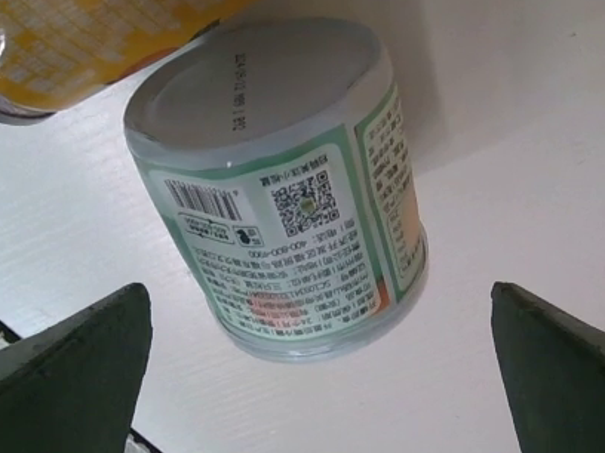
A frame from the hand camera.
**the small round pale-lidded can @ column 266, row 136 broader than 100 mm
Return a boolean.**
false

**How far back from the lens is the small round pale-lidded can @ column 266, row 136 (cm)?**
about 11.6 cm

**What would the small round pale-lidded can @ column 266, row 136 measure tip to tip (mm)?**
about 93 mm

